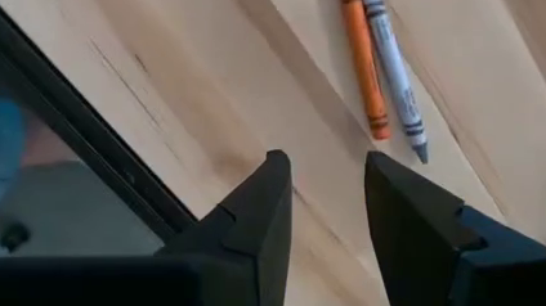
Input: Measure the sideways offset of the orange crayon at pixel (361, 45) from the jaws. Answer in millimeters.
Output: Just about 19 mm right.
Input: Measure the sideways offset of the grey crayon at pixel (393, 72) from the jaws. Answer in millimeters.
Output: Just about 34 mm right.
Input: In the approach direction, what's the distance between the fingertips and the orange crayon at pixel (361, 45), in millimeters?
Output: That'd be 88 mm.
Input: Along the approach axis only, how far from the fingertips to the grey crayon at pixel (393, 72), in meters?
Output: Approximately 0.088 m.
